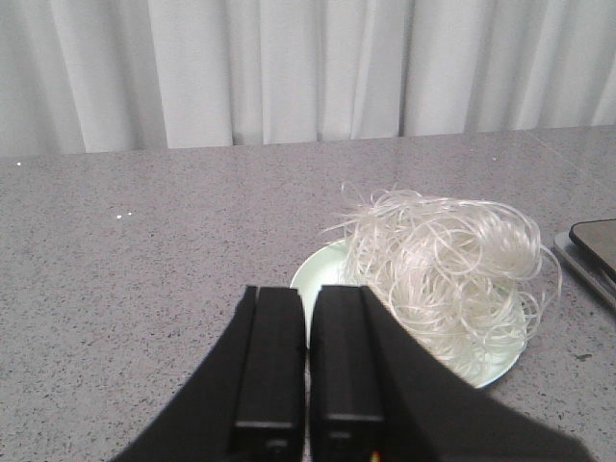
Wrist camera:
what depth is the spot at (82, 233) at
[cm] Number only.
50.1
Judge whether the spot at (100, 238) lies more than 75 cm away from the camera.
No.
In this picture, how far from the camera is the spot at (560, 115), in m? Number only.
0.771
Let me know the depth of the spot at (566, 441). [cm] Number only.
6.1
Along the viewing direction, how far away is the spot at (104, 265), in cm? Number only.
45.4
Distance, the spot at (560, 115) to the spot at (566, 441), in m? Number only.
0.823
